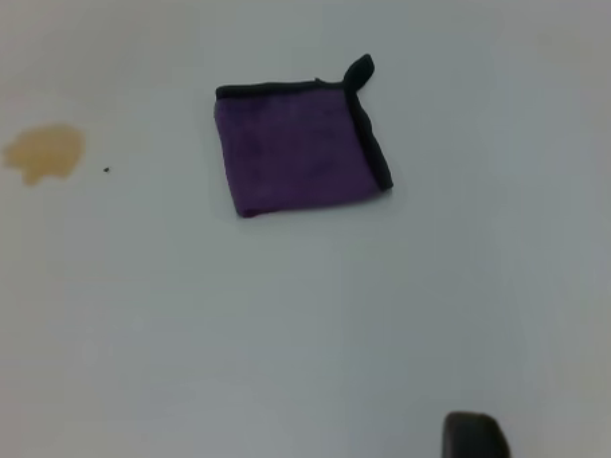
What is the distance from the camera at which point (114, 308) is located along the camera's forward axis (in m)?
0.53

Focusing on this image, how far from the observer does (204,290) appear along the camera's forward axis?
535 millimetres

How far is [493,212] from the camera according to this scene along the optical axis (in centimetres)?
56.7

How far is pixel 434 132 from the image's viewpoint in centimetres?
60.7

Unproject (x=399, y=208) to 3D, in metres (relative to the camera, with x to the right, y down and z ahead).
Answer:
(0.066, -0.014, 0.570)

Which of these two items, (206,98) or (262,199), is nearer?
(262,199)

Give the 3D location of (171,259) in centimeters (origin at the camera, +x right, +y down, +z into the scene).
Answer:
(-9.0, 2.1, 54.8)

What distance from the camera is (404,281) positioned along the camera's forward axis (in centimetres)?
53.8

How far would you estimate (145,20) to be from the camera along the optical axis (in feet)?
2.20

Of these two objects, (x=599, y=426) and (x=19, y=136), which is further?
(x=19, y=136)

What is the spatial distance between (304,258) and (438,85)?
0.613 ft

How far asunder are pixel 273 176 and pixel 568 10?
293mm

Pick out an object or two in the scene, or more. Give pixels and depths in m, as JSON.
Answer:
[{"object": "stain", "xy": [44, 152], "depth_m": 0.598}, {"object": "rag", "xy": [297, 152], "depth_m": 0.591}]

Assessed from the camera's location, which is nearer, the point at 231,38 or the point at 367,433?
the point at 367,433

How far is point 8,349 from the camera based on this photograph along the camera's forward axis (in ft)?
1.69

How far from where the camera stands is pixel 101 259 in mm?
548

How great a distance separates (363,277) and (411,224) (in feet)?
0.18

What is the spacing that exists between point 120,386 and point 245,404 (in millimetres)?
78
